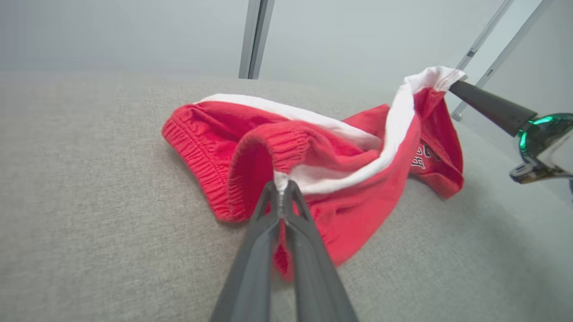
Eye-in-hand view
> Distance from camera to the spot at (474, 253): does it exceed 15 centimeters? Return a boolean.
True
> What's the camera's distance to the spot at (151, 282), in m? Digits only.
0.115
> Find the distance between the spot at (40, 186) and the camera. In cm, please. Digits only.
13.0
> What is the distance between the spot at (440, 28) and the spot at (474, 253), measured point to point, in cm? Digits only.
96.5
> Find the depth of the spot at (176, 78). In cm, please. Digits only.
29.4
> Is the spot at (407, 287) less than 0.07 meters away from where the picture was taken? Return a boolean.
False
